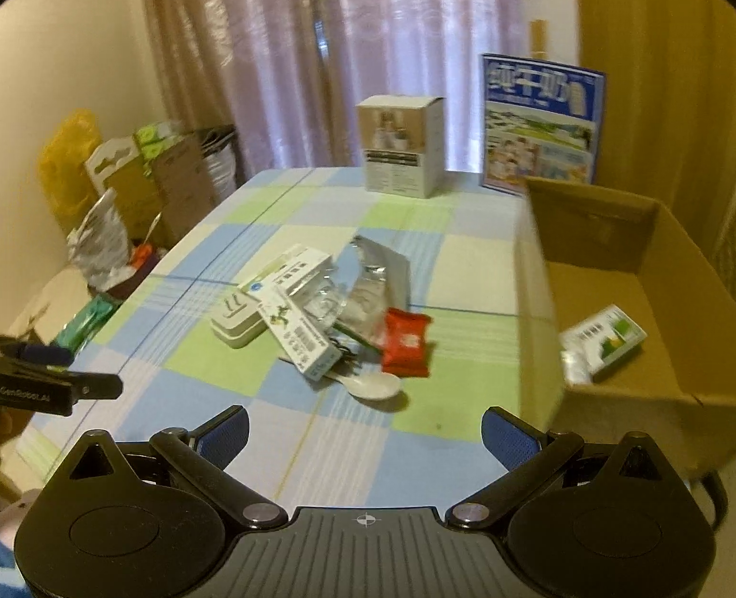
What's the camera depth reading for the white spoon at pixel [374, 387]?
A: 68 cm
B: 16 cm
C: 33 cm
D: 8 cm
=> C: 33 cm
please estimate depth for the long white box at pixel [300, 340]
A: 10 cm
B: 63 cm
C: 34 cm
D: 19 cm
=> C: 34 cm
Ranking the white product box at pixel [403, 146] and the open cardboard box at pixel [620, 232] by distance from the camera, which comes out farther?
A: the open cardboard box
B: the white product box
=> B: the white product box
Find the depth of the small green-white box at pixel [606, 340].
A: 31 cm
B: 14 cm
C: 3 cm
D: 7 cm
=> A: 31 cm
What's the camera depth reading for the silver foil bag at pixel [372, 280]?
A: 23 cm
B: 102 cm
C: 62 cm
D: 38 cm
=> D: 38 cm
What depth would a depth sensor at the camera report for the red snack packet at pixel [407, 344]?
A: 78 cm
B: 34 cm
C: 23 cm
D: 52 cm
=> B: 34 cm
Does the camera see the white plastic case at pixel [238, 323] at a greater distance than the point at [555, 408]?
A: Yes
B: No
=> A: Yes
